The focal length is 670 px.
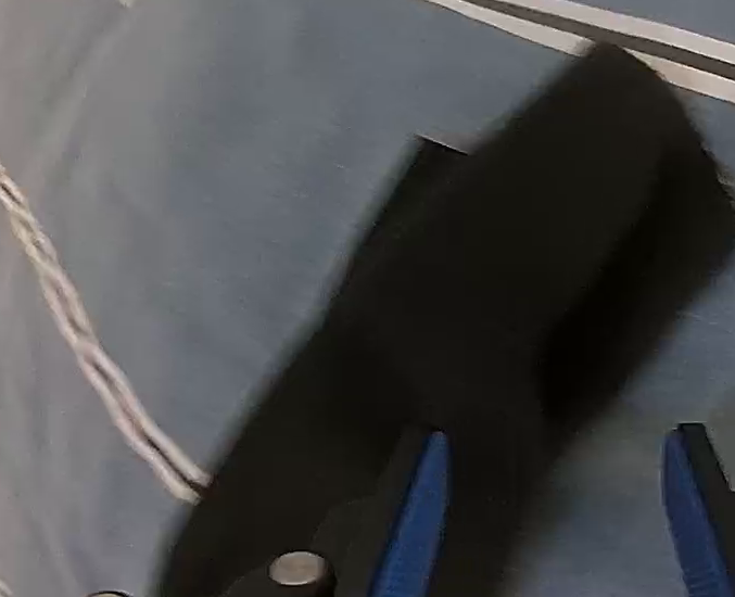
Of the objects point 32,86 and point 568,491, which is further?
point 32,86

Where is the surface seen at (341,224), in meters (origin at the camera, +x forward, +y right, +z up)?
(0.184, -0.007, 0.020)

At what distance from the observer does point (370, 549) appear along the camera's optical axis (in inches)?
3.43

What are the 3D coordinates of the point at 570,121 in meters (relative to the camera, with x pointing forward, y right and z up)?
(0.137, 0.043, 0.039)

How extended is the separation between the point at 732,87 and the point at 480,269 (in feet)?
0.23

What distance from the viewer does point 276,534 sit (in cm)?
15.1

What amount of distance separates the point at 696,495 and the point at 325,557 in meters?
0.05

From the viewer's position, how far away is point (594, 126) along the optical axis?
135mm

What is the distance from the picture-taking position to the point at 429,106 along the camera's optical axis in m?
0.17

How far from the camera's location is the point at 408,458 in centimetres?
10.7

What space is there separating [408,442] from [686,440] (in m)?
0.05

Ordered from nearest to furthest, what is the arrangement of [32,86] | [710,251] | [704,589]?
[704,589]
[710,251]
[32,86]

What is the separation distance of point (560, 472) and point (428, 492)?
0.05 m

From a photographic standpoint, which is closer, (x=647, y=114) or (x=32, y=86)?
(x=647, y=114)

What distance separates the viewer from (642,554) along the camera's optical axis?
130mm

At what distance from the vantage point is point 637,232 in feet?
0.43

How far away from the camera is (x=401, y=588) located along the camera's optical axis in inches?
3.44

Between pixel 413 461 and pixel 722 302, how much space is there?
0.07 metres

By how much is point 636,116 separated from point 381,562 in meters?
0.11

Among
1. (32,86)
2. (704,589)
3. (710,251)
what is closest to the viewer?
(704,589)

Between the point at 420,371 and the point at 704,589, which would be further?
the point at 420,371

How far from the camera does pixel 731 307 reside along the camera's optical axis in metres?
0.12

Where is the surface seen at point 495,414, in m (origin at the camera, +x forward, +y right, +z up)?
(0.141, 0.027, -0.025)
